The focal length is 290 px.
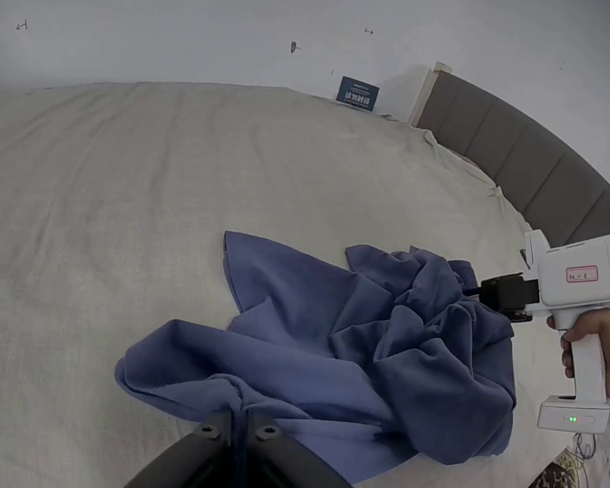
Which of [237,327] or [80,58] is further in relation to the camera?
[80,58]

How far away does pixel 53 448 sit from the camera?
0.10 metres

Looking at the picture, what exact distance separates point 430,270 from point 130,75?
1060 mm

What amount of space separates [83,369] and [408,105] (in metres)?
1.42

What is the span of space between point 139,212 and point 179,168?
11.1cm

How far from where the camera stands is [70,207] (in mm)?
250

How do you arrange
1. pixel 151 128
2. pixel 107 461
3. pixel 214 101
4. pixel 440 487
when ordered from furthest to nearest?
pixel 214 101 > pixel 151 128 > pixel 440 487 > pixel 107 461

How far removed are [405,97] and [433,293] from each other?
1193 millimetres

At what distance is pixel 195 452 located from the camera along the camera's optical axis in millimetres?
64

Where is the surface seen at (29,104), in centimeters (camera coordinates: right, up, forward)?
(-68.2, 41.8, 46.4)

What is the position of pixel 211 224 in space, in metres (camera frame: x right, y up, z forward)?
(-0.100, 0.023, 0.300)

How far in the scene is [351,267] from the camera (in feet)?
1.06

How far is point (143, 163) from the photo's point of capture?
0.35 metres

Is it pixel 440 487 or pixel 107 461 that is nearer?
pixel 107 461

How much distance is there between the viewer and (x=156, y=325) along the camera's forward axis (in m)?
0.20

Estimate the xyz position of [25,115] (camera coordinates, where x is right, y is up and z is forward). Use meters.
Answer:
(-0.602, 0.336, 0.405)

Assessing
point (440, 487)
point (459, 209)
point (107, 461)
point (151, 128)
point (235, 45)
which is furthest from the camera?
point (235, 45)

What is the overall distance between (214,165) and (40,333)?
0.31 metres

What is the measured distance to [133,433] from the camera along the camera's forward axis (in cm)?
13.2

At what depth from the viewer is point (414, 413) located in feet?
0.56

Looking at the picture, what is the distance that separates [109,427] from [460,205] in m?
0.71

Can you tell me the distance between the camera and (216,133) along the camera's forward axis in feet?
1.59

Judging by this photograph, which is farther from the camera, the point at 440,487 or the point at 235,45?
the point at 235,45
